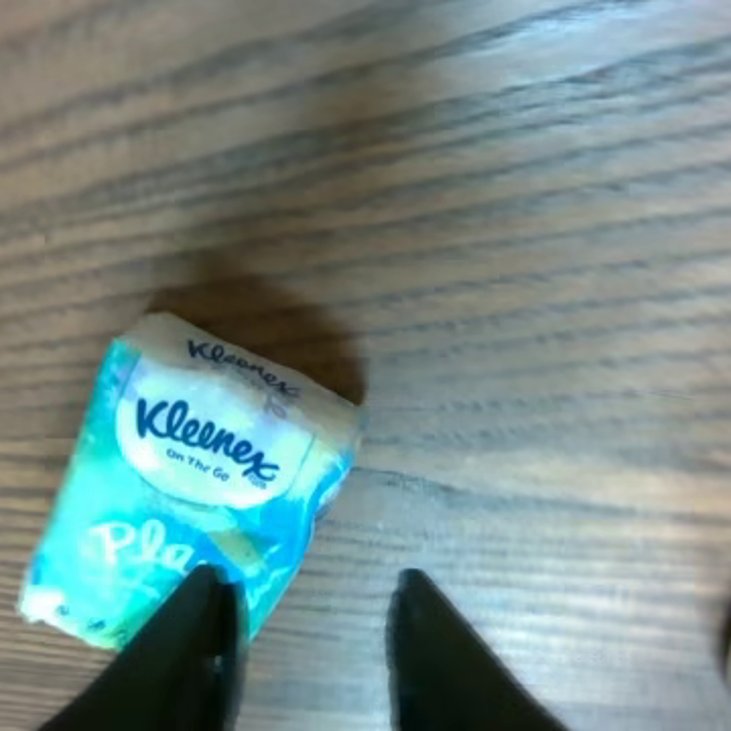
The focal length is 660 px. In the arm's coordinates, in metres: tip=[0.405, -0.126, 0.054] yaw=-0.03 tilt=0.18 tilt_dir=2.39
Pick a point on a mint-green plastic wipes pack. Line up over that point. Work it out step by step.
Mint-green plastic wipes pack: at (216, 445)
Where the gripper would land: (322, 501)
Error right in the picture ≈ -0.018 m
Error up in the picture ≈ 0.012 m
Picture right, in the arm's axes = (cos(yaw), sin(yaw)) = (cos(-0.03), sin(-0.03)) = (1.000, -0.030)
Picture up, in the arm's axes = (-sin(yaw), cos(yaw)) = (0.030, 1.000)
Move = error right × picture right + error up × picture up = -0.018 × (1.000, -0.030) + 0.012 × (0.030, 1.000) = (-0.018, 0.013) m
Goal = tip + move = (0.405, -0.126) + (-0.018, 0.013) = (0.387, -0.113) m
Distance to move = √((-0.018)² + 0.013²) = 0.022 m
Already lined up (within 0.02 m)? 0.022 ≥ 0.02, so no
